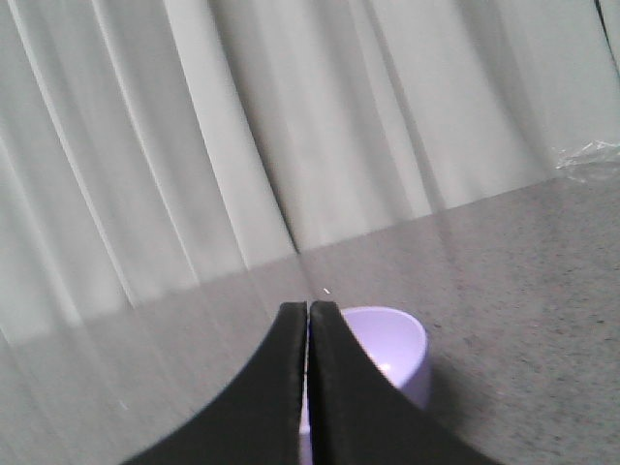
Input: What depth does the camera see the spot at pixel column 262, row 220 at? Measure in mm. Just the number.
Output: 802
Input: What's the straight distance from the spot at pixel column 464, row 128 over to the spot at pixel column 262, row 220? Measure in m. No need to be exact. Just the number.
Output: 0.35
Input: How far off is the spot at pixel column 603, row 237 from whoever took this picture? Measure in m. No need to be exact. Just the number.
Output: 0.49
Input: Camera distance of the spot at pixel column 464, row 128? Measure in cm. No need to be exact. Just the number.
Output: 74
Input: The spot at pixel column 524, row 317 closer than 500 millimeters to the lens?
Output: yes
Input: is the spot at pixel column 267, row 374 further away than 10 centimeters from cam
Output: no
